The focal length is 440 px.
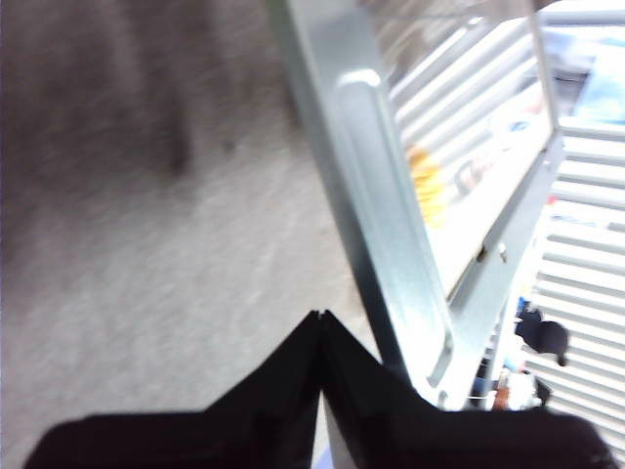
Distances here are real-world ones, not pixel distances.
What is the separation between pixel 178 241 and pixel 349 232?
0.067 m

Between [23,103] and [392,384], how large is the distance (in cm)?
10.1

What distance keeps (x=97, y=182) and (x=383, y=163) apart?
0.078 meters

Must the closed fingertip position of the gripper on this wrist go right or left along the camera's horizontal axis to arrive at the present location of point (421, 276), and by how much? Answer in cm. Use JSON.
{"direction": "right", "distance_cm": 3.1}

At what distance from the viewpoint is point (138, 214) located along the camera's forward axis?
135 millimetres

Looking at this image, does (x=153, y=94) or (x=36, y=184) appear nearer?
(x=36, y=184)

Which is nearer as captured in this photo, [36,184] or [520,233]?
[36,184]

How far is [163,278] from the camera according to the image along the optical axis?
150 mm

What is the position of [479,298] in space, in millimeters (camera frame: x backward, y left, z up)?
(-195, -70, -28)

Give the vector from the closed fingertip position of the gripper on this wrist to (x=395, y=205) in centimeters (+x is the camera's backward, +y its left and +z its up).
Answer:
(-0.5, -2.1, 3.8)

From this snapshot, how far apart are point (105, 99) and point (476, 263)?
17.3 centimetres

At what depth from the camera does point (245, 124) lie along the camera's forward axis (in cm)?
16.5

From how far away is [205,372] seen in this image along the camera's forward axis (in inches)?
7.20

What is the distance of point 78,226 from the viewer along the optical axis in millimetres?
120

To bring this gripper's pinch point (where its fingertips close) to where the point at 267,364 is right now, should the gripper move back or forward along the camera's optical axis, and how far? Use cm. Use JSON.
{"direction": "back", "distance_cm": 2.7}

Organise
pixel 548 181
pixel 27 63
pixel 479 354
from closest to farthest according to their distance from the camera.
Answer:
pixel 27 63
pixel 479 354
pixel 548 181

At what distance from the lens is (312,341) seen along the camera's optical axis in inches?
4.25

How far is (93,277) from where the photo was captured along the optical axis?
0.127 metres

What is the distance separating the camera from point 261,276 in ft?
0.658

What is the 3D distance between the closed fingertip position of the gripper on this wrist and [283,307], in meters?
0.105

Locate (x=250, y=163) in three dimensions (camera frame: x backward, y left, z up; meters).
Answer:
(-0.174, 0.027, 0.028)

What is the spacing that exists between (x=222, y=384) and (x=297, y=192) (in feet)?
0.303

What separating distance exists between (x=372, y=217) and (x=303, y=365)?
43mm

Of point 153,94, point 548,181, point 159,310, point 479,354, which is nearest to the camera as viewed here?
point 153,94

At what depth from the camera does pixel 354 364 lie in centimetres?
9.5

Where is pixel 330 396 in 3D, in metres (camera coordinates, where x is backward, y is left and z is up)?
(-0.104, -0.003, -0.038)

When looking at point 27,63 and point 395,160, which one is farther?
point 395,160
